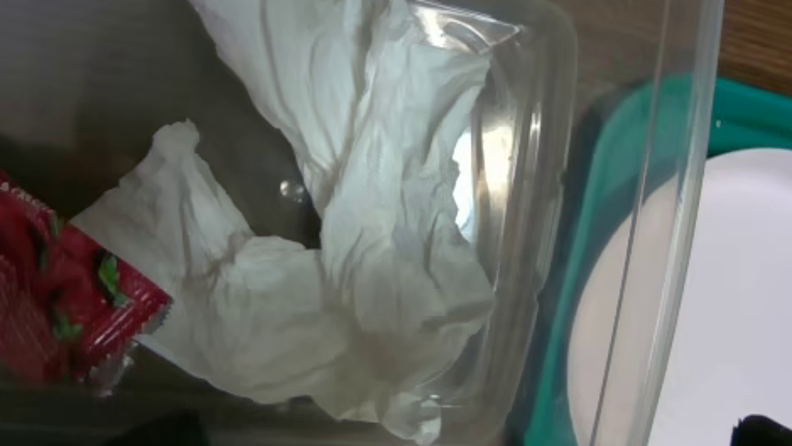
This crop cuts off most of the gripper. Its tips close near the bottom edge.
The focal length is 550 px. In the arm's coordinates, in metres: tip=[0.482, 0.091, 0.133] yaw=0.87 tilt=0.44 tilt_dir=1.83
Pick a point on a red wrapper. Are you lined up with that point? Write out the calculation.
Red wrapper: pixel (61, 303)
Where the gripper would land: (392, 307)
Error right in the picture ≈ -0.101 m
Error up in the picture ≈ 0.008 m
Picture right, in the arm's axes = (cos(yaw), sin(yaw)) = (cos(0.87), sin(0.87)) = (0.645, 0.764)
Picture up, in the arm's axes = (-sin(yaw), cos(yaw)) = (-0.764, 0.645)
Move = error right * picture right + error up * picture up = -0.101 * (0.645, 0.764) + 0.008 * (-0.764, 0.645) = (-0.071, -0.072) m
New position = tip + move = (0.482, 0.091) + (-0.071, -0.072) = (0.411, 0.019) m
Distance to move = sqrt((-0.071)^2 + (-0.072)^2) = 0.101 m
Lined up (within 0.02 m)? 0.101 >= 0.02, so no
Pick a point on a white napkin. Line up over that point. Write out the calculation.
White napkin: pixel (340, 323)
Where the gripper would land: (392, 307)
Error right in the picture ≈ -0.018 m
Error up in the picture ≈ -0.006 m
Picture right, in the arm's axes = (cos(yaw), sin(yaw)) = (cos(0.87), sin(0.87)) = (0.645, 0.764)
Picture up, in the arm's axes = (-sin(yaw), cos(yaw)) = (-0.764, 0.645)
Move = error right * picture right + error up * picture up = -0.018 * (0.645, 0.764) + (-0.006) * (-0.764, 0.645) = (-0.007, -0.018) m
New position = tip + move = (0.482, 0.091) + (-0.007, -0.018) = (0.475, 0.073) m
Distance to move = sqrt((-0.007)^2 + (-0.018)^2) = 0.019 m
Lined up before the move (within 0.02 m)? 0.019 < 0.02, so yes
